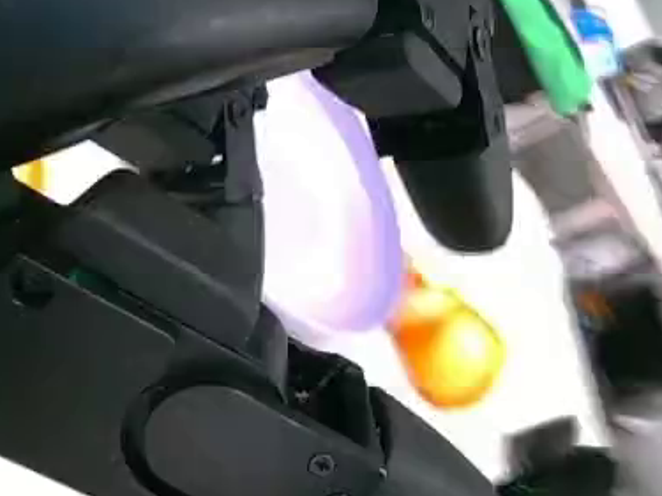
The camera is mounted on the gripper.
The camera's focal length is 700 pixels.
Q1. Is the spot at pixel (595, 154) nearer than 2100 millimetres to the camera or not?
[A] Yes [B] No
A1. [A] Yes

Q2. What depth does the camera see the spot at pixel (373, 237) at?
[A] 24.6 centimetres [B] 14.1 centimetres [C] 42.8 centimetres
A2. [C] 42.8 centimetres

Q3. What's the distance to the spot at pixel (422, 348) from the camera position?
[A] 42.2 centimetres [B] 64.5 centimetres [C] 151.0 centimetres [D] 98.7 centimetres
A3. [A] 42.2 centimetres

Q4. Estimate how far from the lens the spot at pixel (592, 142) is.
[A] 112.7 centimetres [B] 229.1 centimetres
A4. [A] 112.7 centimetres

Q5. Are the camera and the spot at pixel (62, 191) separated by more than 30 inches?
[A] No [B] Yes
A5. [A] No

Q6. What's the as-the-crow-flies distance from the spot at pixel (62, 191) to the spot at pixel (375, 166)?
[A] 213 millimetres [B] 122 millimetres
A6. [A] 213 millimetres

